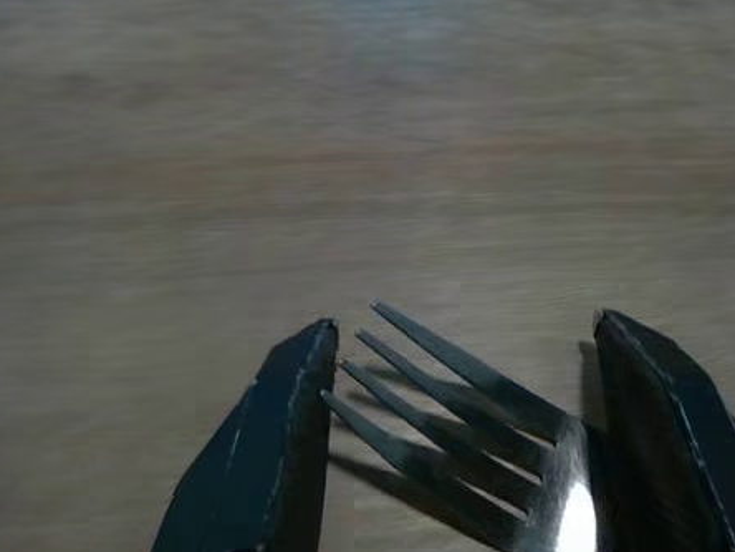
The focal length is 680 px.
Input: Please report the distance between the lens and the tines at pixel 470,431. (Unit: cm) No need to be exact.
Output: 10 cm.
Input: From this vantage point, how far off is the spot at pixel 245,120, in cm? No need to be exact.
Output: 14 cm.
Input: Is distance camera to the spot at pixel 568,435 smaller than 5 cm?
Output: Nope.
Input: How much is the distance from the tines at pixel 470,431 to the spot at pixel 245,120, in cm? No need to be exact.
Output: 8 cm.
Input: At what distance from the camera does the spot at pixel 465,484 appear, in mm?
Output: 102 mm.
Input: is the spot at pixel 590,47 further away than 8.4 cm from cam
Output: Yep.
